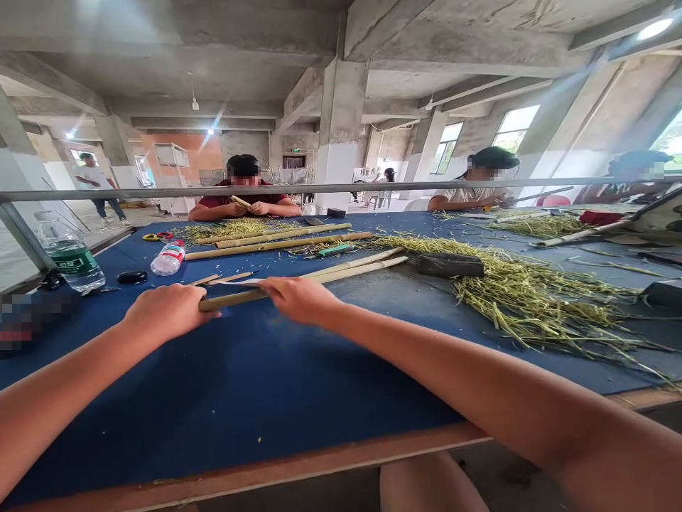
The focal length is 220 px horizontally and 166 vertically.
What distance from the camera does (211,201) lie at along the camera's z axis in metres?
1.165

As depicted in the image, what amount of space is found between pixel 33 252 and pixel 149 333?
68.5cm

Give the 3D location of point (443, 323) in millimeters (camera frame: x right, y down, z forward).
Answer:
(162, 152, 447)

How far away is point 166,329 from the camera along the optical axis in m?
0.231

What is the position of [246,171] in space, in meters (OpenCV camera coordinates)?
(-0.504, -0.616, 1.121)

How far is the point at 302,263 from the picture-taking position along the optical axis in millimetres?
624

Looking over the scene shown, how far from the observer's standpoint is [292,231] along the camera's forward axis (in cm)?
85.9

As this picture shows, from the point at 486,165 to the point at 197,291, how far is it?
1990 mm

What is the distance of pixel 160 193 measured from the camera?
831 mm

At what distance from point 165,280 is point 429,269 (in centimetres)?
65.1

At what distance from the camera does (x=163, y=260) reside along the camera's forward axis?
466mm

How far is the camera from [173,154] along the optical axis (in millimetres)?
3825

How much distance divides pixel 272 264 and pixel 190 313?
13.41 inches

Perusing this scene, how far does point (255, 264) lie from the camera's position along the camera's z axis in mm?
585

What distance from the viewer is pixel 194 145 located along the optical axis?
6161 millimetres

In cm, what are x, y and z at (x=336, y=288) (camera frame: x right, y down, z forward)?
(-1.4, 9.4, 50.4)

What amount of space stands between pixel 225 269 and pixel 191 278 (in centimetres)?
9.1
